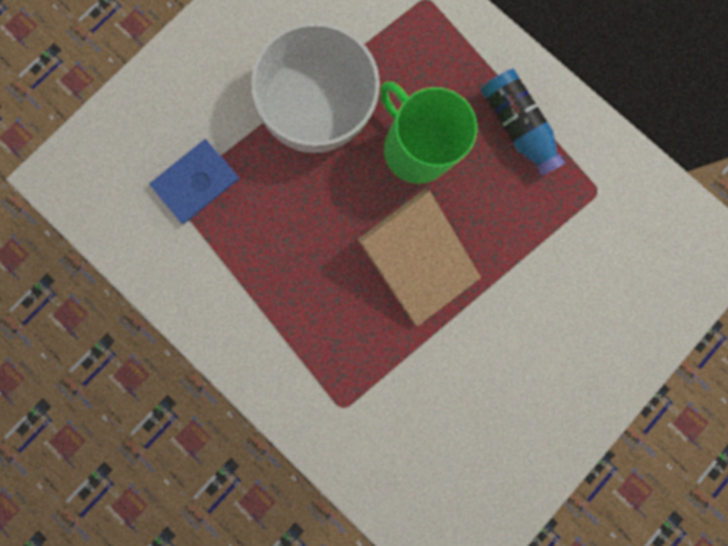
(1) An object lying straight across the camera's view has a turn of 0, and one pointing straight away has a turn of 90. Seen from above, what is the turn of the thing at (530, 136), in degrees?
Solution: 60
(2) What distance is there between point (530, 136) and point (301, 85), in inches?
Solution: 11.6
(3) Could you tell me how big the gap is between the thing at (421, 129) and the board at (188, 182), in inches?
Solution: 7.4
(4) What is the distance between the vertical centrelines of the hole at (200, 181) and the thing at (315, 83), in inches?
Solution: 7.0
